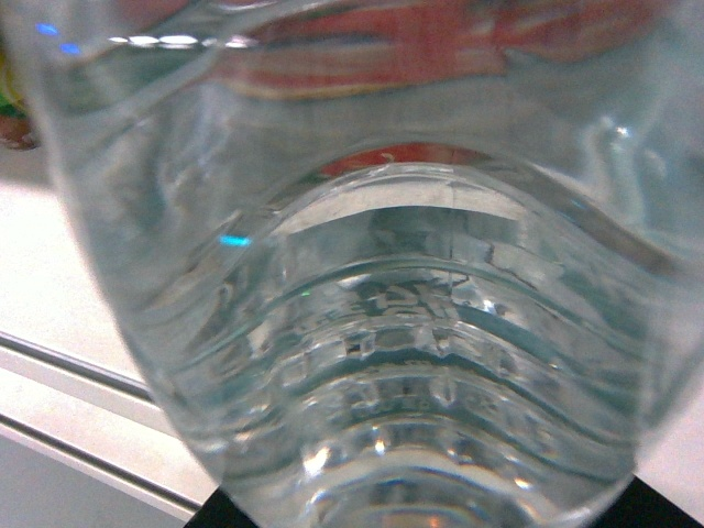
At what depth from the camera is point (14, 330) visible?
0.889 feet

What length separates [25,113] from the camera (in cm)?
34.3

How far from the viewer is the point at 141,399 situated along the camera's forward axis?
24.0 centimetres

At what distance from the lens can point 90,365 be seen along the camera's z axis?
24.9 cm

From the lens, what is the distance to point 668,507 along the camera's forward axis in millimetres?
69

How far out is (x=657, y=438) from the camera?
178 mm
